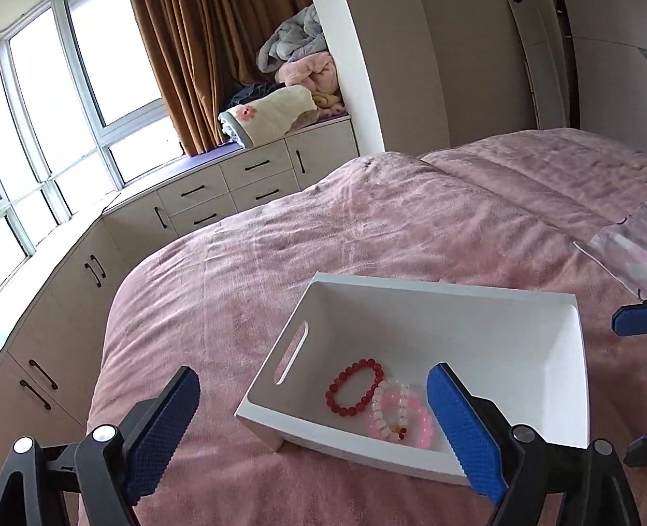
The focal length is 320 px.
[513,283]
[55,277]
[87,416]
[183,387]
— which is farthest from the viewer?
[55,277]

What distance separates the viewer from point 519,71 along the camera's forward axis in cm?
143.0

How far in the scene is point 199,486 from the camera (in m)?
0.26

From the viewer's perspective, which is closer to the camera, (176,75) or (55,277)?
(55,277)

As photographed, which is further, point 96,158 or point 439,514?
point 96,158

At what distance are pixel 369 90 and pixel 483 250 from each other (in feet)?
3.66

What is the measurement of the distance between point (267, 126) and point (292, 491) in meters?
1.52

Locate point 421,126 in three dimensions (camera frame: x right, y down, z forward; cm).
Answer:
(46.9, -65.3, 137.2)

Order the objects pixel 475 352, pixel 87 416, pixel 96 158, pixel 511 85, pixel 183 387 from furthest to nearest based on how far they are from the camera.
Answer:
pixel 96 158 → pixel 511 85 → pixel 87 416 → pixel 475 352 → pixel 183 387

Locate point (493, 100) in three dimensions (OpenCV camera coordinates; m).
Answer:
(0.989, -0.951, 1.479)

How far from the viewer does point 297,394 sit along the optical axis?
0.33 meters

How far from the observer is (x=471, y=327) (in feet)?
1.01

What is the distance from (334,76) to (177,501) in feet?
5.83

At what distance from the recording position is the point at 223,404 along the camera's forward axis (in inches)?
13.82

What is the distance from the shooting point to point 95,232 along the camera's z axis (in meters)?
1.28

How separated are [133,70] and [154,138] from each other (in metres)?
0.54

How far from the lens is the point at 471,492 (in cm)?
21.3

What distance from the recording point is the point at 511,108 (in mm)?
1533

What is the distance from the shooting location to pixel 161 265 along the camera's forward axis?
25.82 inches

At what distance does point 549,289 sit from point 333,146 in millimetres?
1474

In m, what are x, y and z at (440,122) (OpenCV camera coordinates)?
(0.574, -0.697, 1.383)

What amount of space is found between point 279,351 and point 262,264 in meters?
0.29

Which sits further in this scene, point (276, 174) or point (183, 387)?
point (276, 174)
